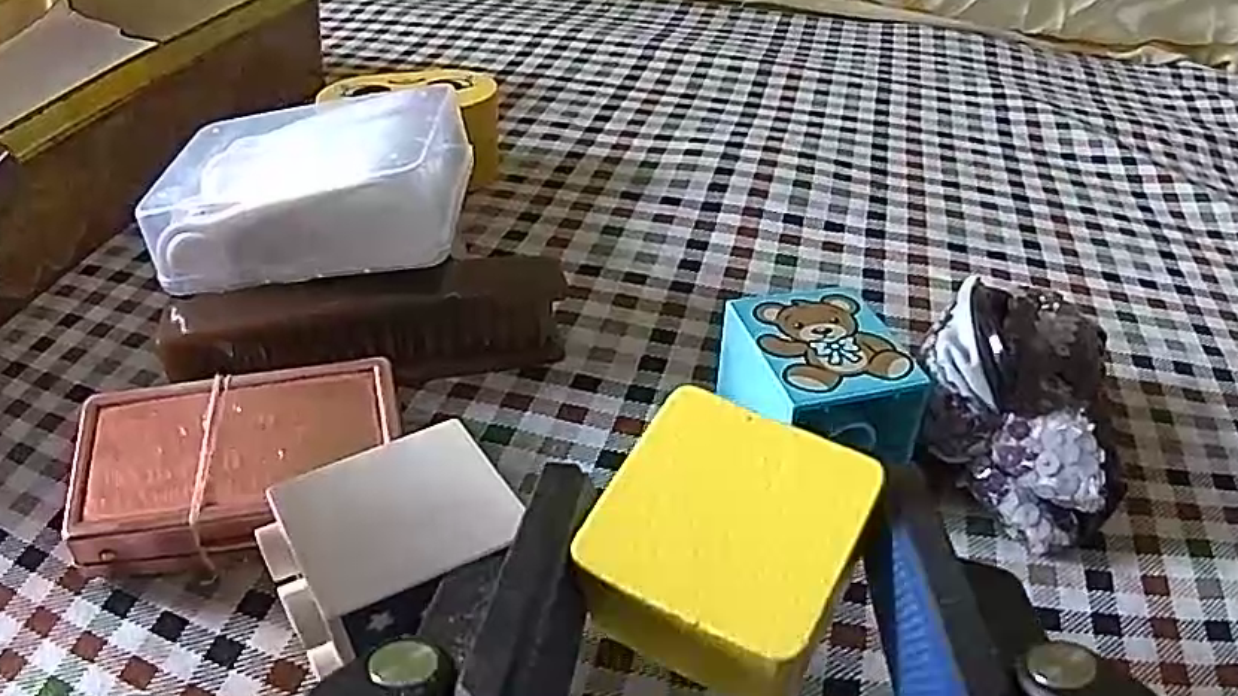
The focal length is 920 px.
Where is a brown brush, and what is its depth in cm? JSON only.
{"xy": [373, 324], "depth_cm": 20.0}
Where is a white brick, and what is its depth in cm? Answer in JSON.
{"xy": [395, 525], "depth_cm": 13.5}
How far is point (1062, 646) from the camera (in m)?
0.079
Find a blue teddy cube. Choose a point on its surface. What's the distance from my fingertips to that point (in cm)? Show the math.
Where the fingertips would meet: pixel (731, 505), depth ≈ 12.9 cm
Blue teddy cube: pixel (820, 368), depth ≈ 18.2 cm
Ahead = object depth − fingertip depth = 18.2 − 12.9 = 5.3 cm
Right of the fingertips ≈ 1.8 cm
Down from the fingertips ≈ -1.3 cm
Straight-line distance = √(ahead² + right² + down²) = √(5.3² + 1.8² + (-1.3)²) = 5.7 cm
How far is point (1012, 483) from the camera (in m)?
0.177
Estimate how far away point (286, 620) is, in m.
0.147
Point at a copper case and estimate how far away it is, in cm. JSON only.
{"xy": [224, 458], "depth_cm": 15.8}
